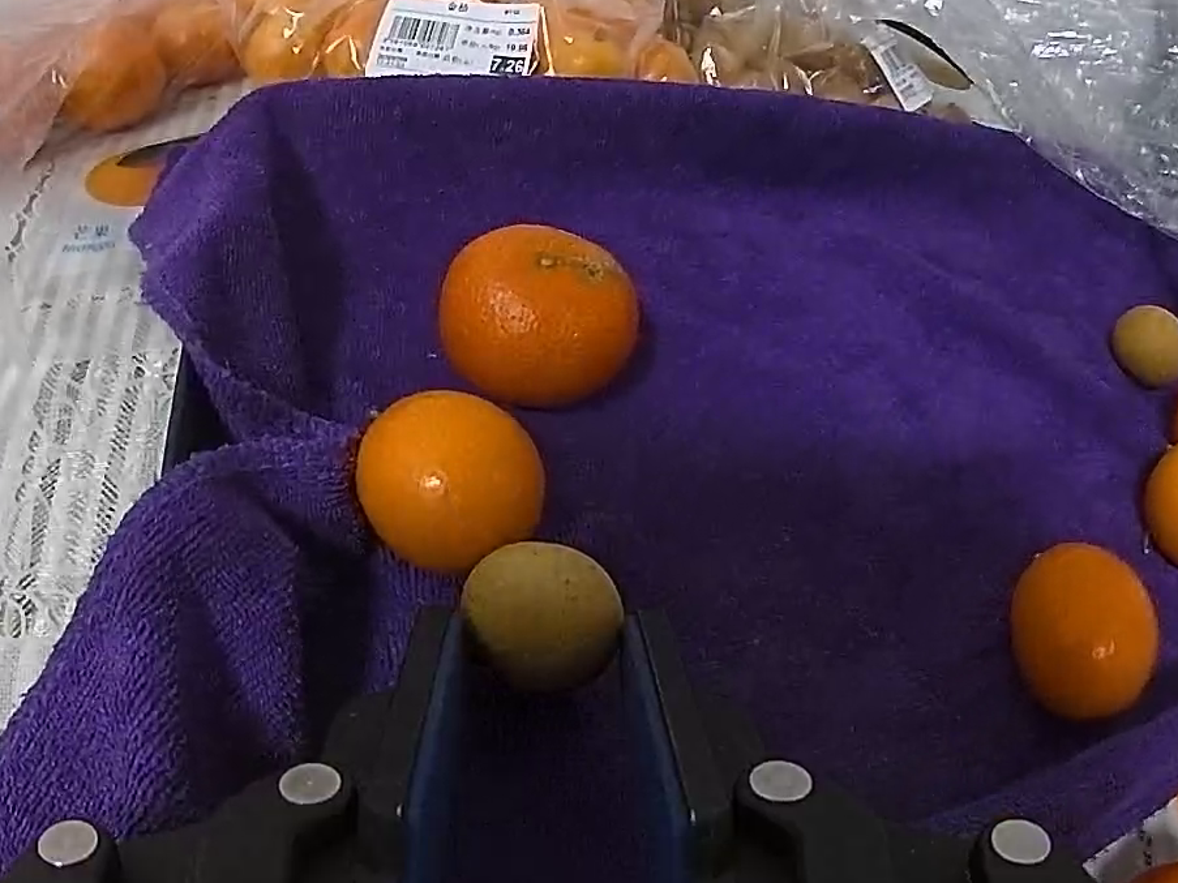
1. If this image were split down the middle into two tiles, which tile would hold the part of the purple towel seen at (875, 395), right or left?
right
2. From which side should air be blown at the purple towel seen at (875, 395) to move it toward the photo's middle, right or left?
right
